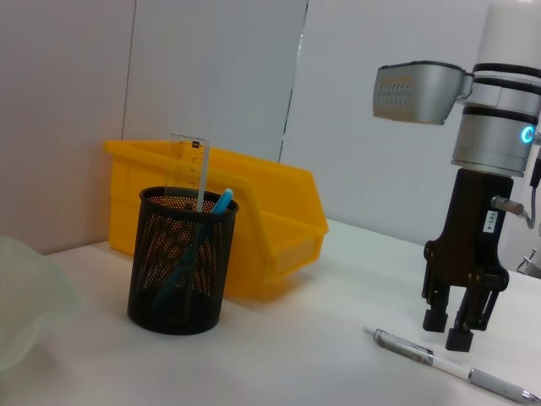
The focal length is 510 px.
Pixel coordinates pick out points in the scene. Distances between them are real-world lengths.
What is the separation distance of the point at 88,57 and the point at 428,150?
0.543m

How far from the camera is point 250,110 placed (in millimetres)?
820

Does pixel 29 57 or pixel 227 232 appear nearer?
pixel 227 232

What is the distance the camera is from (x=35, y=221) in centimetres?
51.6

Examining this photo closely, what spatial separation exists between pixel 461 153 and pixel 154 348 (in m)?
0.283

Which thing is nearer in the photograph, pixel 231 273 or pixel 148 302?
pixel 148 302

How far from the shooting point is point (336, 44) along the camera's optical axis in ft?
2.878

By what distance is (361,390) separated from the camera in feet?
1.260

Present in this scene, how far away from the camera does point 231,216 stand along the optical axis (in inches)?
16.32

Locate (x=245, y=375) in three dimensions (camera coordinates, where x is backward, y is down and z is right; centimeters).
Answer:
(-37.6, 12.4, -1.4)

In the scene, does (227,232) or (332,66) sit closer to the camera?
(227,232)

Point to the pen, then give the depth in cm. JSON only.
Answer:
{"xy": [448, 369], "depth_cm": 43.8}

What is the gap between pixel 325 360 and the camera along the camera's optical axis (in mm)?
417

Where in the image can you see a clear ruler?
[193,173]

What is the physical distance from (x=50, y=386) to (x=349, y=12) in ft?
2.433

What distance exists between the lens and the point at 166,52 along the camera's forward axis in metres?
0.617

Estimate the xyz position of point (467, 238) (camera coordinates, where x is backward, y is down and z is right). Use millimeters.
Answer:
(-417, 26, 163)

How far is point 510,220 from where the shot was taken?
80.5cm

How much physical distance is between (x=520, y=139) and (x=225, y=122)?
0.457 m
